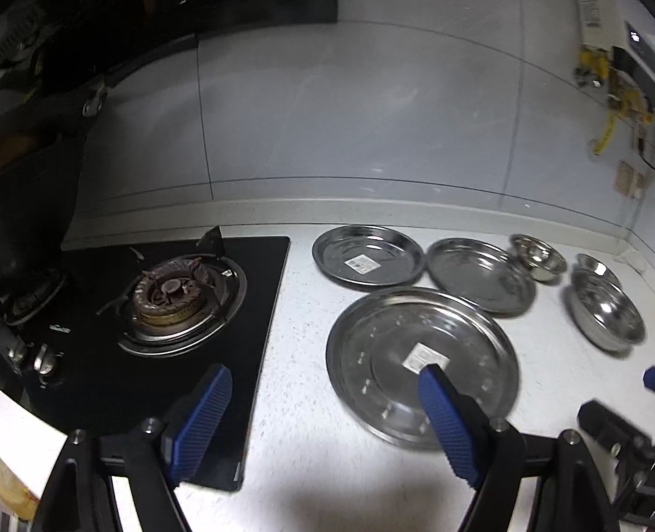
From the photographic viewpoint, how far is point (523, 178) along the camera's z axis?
1.550 ft

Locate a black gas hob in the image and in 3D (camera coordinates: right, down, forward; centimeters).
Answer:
(154, 329), at (-21.3, 7.5, 29.5)

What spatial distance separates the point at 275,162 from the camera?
1.601 feet

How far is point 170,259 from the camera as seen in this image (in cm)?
43.2

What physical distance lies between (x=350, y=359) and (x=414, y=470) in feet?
0.416

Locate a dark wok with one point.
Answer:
(11,228)

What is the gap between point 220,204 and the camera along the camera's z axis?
52.1 cm

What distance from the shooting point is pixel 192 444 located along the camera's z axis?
68mm

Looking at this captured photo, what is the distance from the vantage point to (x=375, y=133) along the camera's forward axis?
0.454 metres

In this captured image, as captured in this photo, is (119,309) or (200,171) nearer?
(119,309)

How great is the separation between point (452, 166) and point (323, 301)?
0.358 metres

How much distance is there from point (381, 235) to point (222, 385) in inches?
16.35

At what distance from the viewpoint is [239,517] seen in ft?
0.473

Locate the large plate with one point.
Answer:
(422, 362)

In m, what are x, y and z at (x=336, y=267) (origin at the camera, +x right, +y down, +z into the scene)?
(0.013, 0.002, 0.416)

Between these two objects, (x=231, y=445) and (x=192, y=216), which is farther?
(x=192, y=216)

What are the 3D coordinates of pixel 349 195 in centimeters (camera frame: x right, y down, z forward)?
(4.1, -13.3, 51.9)

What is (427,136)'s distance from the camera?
0.449 metres

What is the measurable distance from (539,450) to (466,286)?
0.358m

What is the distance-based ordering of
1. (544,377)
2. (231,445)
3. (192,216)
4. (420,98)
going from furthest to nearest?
(192,216) > (420,98) > (544,377) > (231,445)
